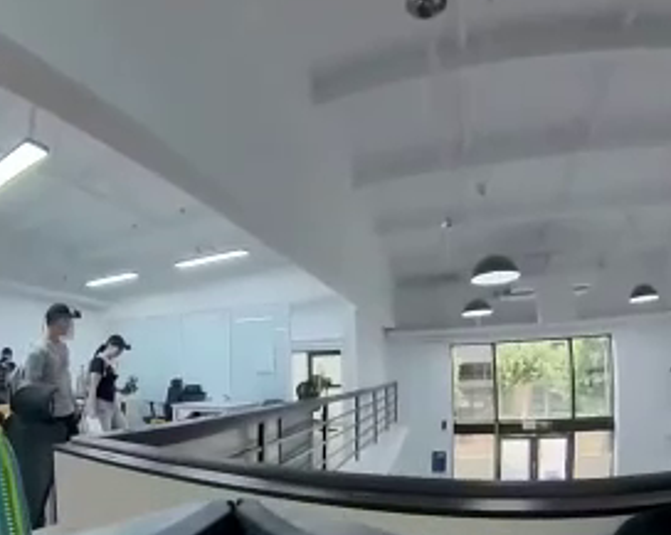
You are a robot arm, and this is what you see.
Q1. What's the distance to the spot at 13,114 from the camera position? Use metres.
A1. About 2.6 m

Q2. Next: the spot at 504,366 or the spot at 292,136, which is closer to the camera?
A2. The spot at 292,136

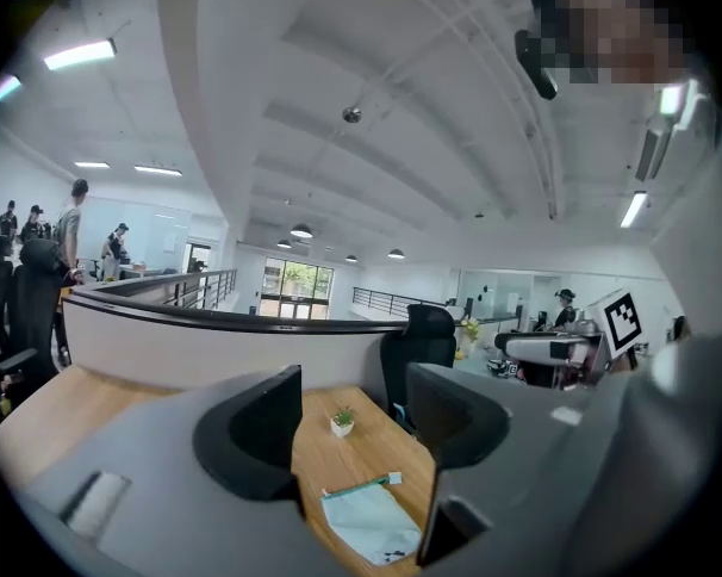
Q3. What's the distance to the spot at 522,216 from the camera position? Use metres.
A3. About 3.5 m

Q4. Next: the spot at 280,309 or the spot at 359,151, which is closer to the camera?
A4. The spot at 359,151

